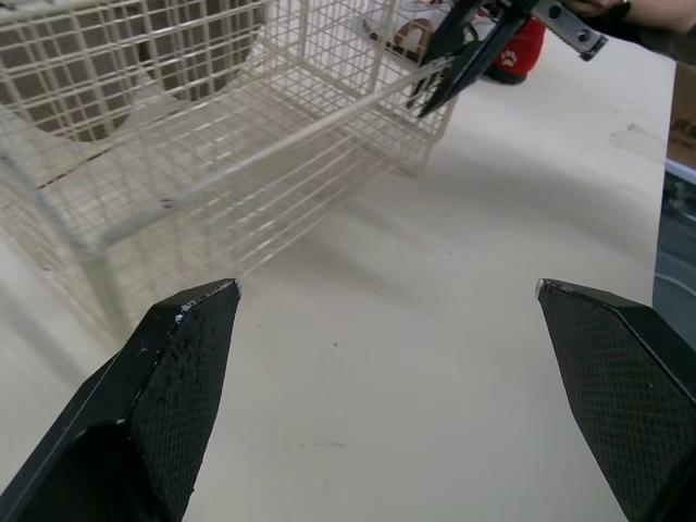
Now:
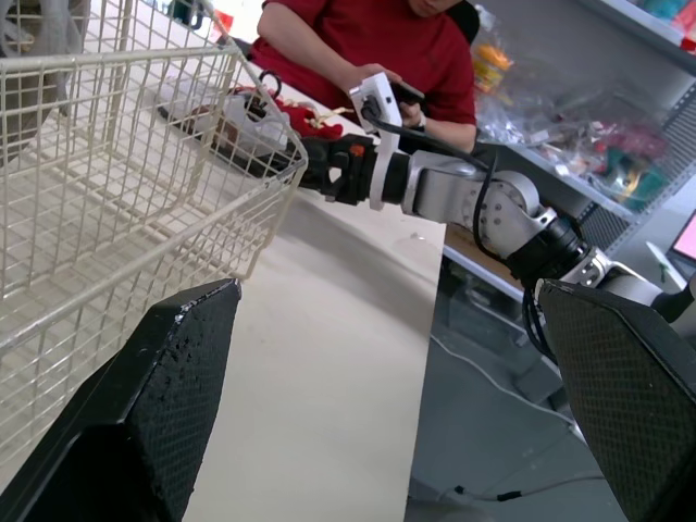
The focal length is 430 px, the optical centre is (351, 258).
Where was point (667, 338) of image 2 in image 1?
on the gripper
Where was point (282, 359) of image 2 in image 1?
[514, 244]
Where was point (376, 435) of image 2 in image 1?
hidden
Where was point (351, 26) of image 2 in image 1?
out of view
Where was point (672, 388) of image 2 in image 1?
on the gripper
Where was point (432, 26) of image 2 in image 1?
out of view
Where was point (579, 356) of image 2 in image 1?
on the gripper
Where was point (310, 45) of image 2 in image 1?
out of view
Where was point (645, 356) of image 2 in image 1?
on the gripper
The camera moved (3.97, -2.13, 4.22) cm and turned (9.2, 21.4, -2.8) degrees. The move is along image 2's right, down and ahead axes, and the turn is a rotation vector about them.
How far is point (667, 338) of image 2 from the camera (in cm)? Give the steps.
Match in image 1: it moves with the camera, so can't triangulate
Estimated depth ≈ 6.7 cm
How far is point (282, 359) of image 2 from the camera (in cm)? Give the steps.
Match in image 1: (514, 244)
Lens distortion: small
Corrected for the turn = (514, 244) rotated by (-9.2, -21.4, 2.8) degrees = (345, 317)
Parallax in x = 345 - 282 = 63 px
Pixels from centre = 345 - 351 = -6 px
Depth = (focal length · move right - pixels from centre · move ahead) / parallax = (430 · 3.97 - (-6) · 4.22) / 63 = (1707.1 - (-25.32)) / 63 = 1732.42 / 63 = 27.5 cm
